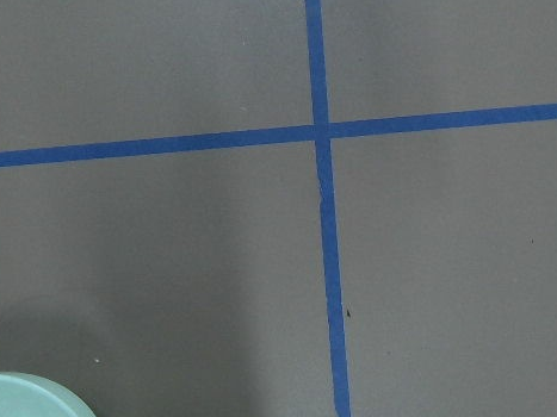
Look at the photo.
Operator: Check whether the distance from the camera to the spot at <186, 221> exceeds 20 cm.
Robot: yes
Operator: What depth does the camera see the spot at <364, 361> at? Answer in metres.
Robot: approximately 0.354 m
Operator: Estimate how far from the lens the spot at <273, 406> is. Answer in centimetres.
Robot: approximately 35.5 cm
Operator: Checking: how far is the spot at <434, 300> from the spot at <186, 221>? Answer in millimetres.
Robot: approximately 170 mm
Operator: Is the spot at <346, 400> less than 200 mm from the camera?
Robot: no
